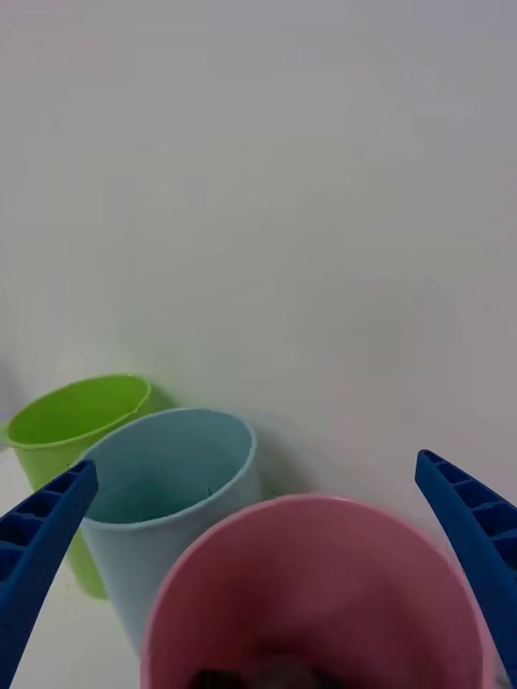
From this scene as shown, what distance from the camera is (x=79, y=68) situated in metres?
0.41

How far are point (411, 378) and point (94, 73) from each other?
0.40 meters

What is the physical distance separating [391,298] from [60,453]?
34.0cm

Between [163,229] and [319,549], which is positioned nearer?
[319,549]

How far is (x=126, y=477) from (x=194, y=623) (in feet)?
0.63

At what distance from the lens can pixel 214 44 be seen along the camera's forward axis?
308 millimetres

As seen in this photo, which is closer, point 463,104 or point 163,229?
point 463,104

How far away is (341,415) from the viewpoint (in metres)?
0.36

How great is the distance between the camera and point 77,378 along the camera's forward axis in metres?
0.69

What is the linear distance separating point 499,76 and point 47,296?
0.62 metres

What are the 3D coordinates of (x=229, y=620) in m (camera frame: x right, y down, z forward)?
(-0.017, 0.191, 0.294)

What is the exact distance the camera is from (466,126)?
230 mm

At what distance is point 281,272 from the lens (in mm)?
346

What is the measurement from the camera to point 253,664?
1.009ft

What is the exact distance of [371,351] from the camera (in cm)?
32.1

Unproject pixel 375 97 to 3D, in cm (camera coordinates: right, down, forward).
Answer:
(7.3, -15.2, 25.3)

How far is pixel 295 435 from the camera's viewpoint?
410mm

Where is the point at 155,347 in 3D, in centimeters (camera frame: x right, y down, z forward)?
(-11.7, -0.1, 50.5)

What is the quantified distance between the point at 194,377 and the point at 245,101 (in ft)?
0.92

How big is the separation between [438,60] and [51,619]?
2.086 feet

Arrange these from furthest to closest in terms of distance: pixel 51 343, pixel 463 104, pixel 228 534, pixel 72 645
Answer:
1. pixel 51 343
2. pixel 72 645
3. pixel 228 534
4. pixel 463 104

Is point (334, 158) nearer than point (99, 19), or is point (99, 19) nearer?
point (334, 158)

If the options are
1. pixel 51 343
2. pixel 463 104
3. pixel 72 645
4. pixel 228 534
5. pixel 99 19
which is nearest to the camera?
pixel 463 104
